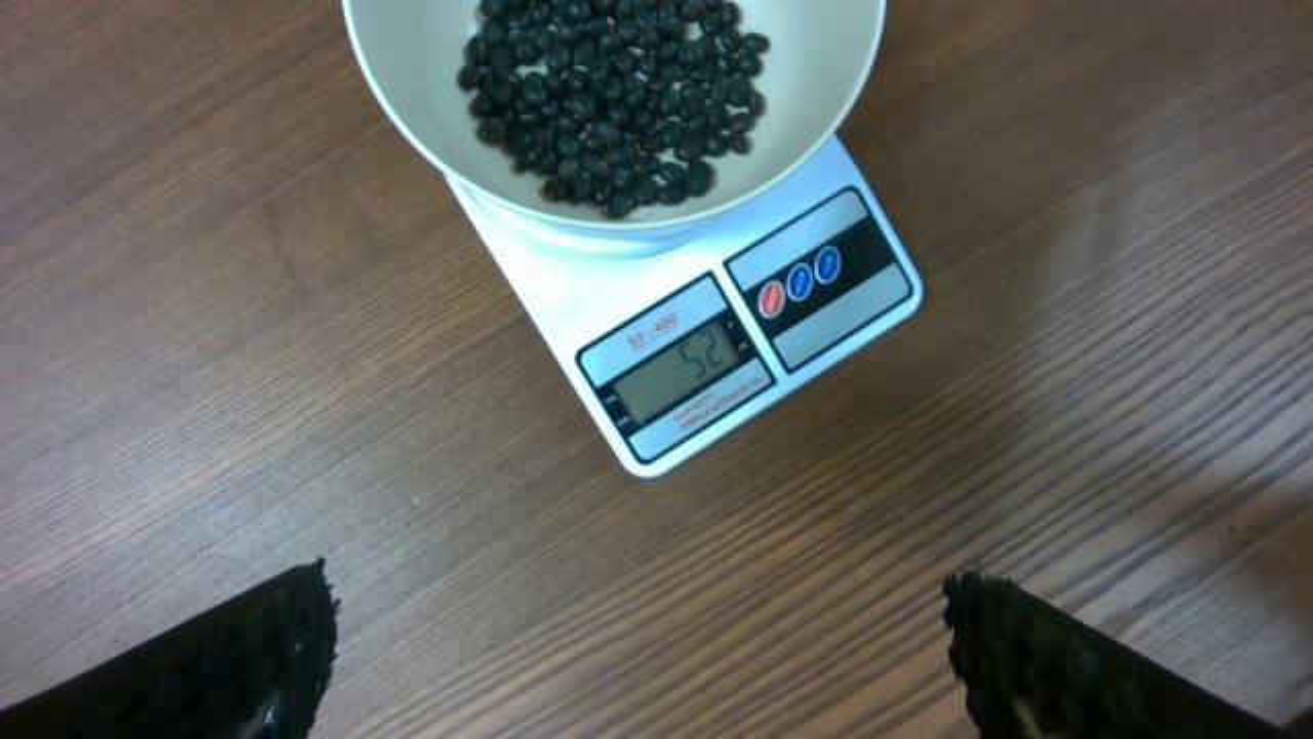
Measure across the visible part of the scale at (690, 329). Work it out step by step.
Physical size ≈ 15.1 cm
Edge pixels: (543, 338), (846, 153)
Apparent size = √((846 - 543)² + (338 - 153)²) = 355 px
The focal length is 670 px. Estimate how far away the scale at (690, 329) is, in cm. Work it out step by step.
Depth = focal length × physical size / apparent size = 670 × 15.1 / 355 = 28.5 cm
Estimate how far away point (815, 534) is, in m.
0.296
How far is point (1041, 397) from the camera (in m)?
0.306
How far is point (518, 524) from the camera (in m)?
0.288
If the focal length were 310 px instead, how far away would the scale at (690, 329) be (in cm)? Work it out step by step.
Depth = focal length × physical size / apparent size = 310 × 15.1 / 355 = 13.2 cm
